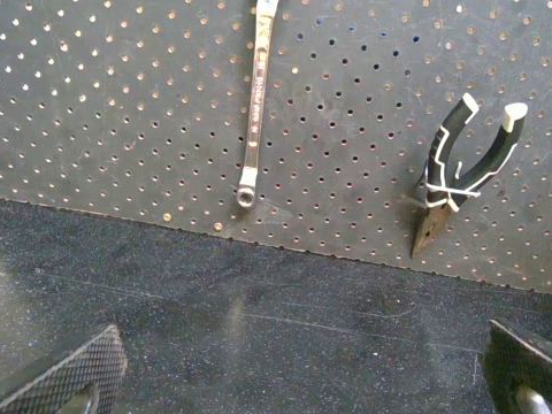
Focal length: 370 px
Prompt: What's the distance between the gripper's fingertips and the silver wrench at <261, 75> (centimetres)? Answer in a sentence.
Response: The separation between the fingertips and the silver wrench at <261, 75> measures 24.9 cm.

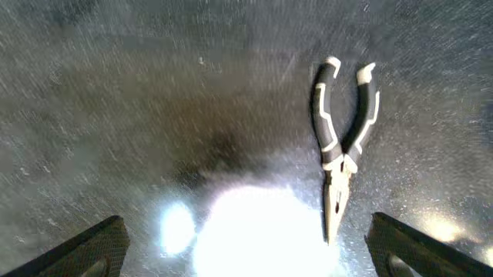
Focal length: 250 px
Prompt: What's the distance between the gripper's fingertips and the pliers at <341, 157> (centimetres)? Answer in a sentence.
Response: The separation between the fingertips and the pliers at <341, 157> measures 14.9 cm.

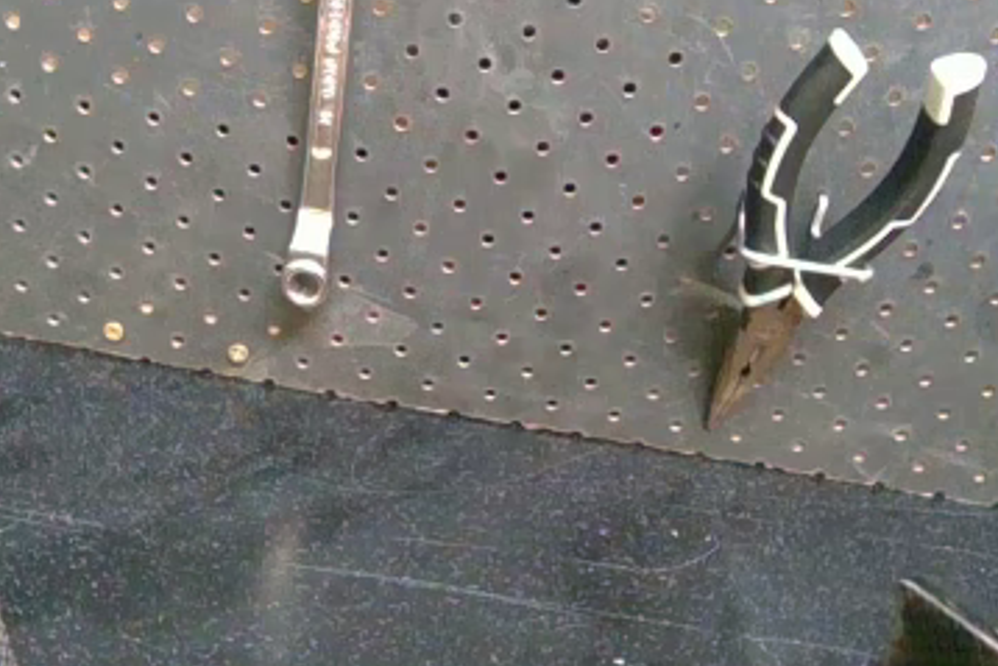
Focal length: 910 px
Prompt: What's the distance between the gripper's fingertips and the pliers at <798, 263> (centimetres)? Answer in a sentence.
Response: The separation between the fingertips and the pliers at <798, 263> measures 24.8 cm.

